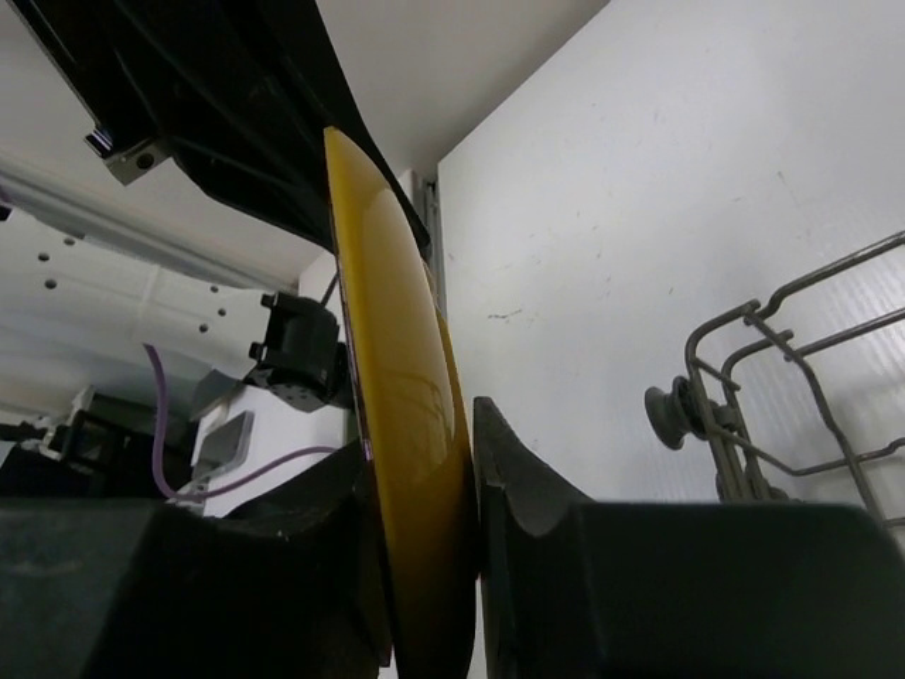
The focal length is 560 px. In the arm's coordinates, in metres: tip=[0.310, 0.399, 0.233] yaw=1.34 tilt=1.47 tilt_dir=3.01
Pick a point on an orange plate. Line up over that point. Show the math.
Orange plate: at (413, 425)
Spot straight below the gripper: (756, 534)
Gap right in the image: about 0.037 m, after correcting for the viewing angle (in raw pixels, the point is left of the landing spot)
Gap up in the image: about -0.028 m, after correcting for the viewing angle (in raw pixels, the point is above the landing spot)
Image right, in the arm's axes = (cos(yaw), sin(yaw)) = (cos(1.34), sin(1.34)) = (0.229, 0.973)
Image up, in the arm's axes = (-sin(yaw), cos(yaw)) = (-0.973, 0.229)
Move = gap right * image right + gap up * image up = 0.037 * (0.229, 0.973) + (-0.028) * (-0.973, 0.229) = (0.036, 0.030) m
Target = tip + move = (0.310, 0.399) + (0.036, 0.030) = (0.346, 0.429) m
Length of the move = sqrt(0.036^2 + 0.030^2) = 0.047 m
Lined up before the move (within 0.02 m)? 0.047 >= 0.02, so no
